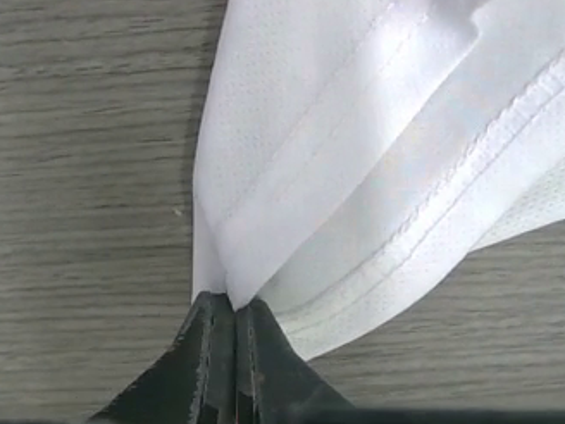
> Depth estimate for pixel (240, 59), please. (in inches)
5.4 inches
> From where this photo was taken, how far away is pixel (138, 137) (inches)?
5.9 inches
> Which sits further from the lens, pixel (214, 343) or pixel (19, 352)?
pixel (19, 352)
> How far back from the lens is pixel (271, 174) (inches)?
5.6 inches
